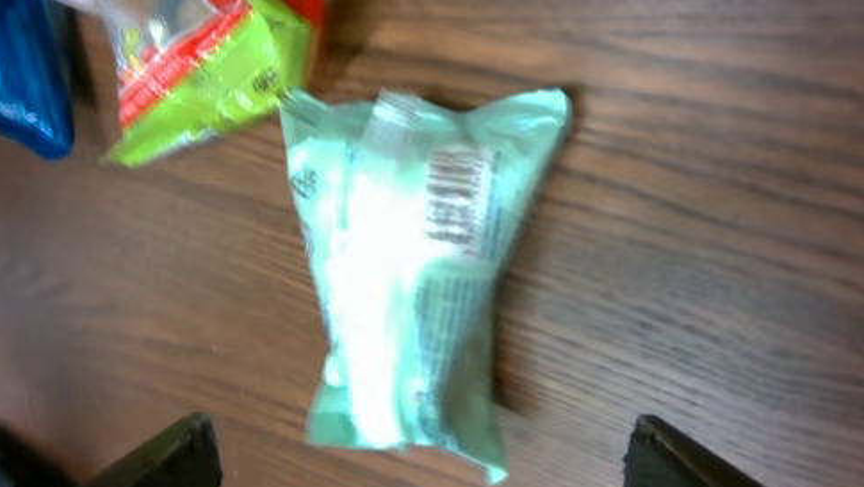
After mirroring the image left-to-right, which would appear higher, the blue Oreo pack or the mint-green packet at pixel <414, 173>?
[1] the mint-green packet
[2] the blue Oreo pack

2

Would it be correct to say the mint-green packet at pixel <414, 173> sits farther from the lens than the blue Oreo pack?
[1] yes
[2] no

2

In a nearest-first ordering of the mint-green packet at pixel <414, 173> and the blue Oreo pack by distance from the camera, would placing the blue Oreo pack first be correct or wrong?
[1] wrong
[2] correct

1

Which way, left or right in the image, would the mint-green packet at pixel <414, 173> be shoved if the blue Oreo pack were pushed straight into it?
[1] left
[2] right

2

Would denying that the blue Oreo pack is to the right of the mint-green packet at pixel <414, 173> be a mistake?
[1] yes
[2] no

2

